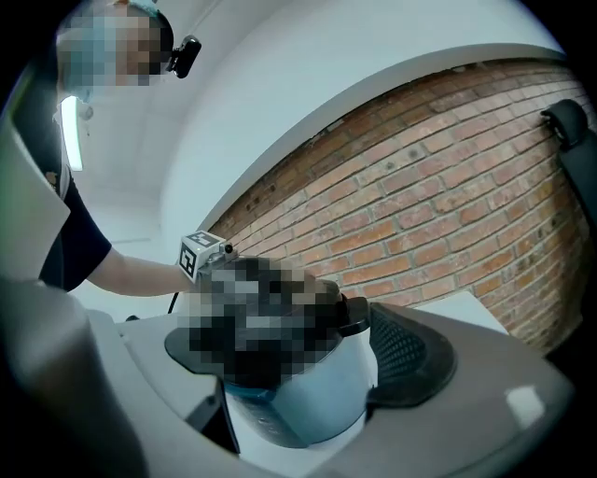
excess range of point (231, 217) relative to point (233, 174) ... 27 centimetres
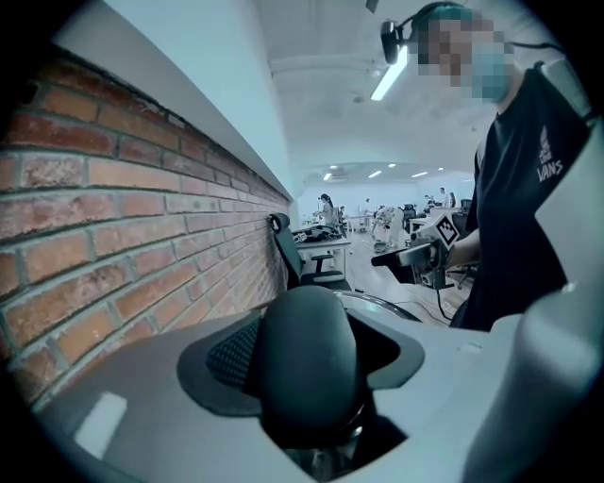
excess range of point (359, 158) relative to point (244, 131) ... 236 centimetres
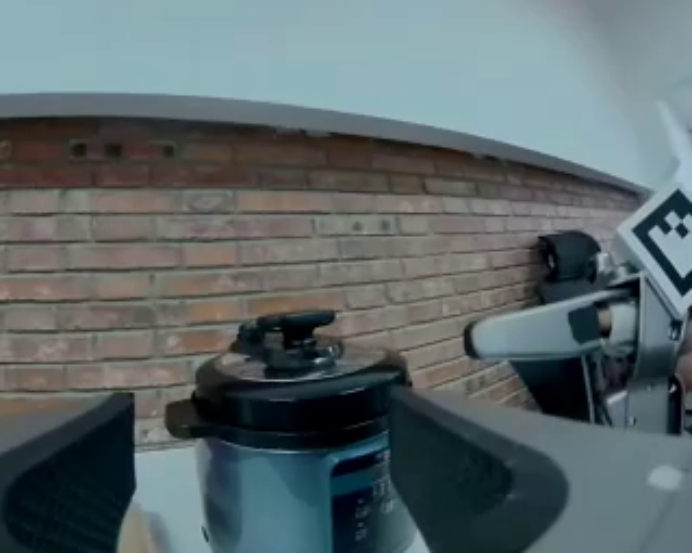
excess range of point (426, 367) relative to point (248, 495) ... 64 centimetres
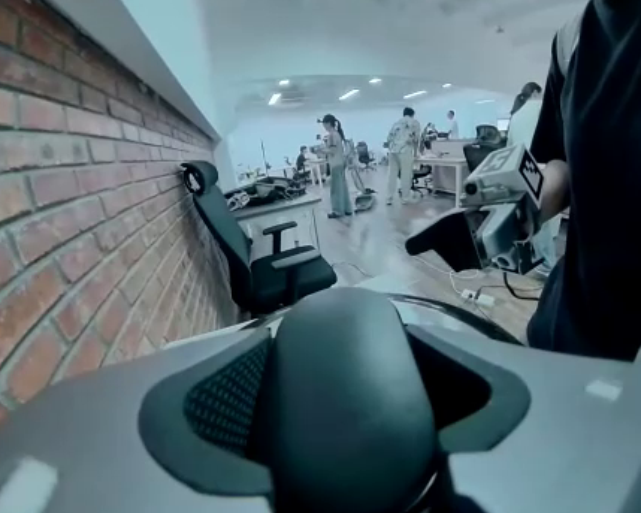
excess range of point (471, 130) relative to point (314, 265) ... 255 centimetres
